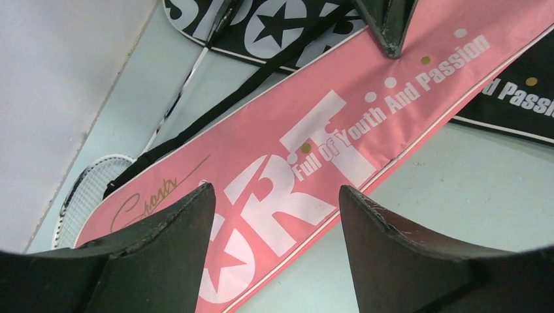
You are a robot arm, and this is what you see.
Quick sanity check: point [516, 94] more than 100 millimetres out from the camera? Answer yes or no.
Yes.
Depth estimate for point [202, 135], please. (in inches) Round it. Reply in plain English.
Seen from the camera, point [202, 135] lies at a depth of 15 inches.
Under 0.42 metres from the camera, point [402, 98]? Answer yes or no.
Yes.
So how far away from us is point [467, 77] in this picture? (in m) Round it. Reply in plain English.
The estimated depth of point [467, 77] from the camera is 0.26 metres.
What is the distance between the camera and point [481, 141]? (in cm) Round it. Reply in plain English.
Point [481, 141] appears at a camera distance of 30 centimetres.
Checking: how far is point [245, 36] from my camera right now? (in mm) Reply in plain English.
Seen from the camera, point [245, 36] lies at a depth of 424 millimetres.
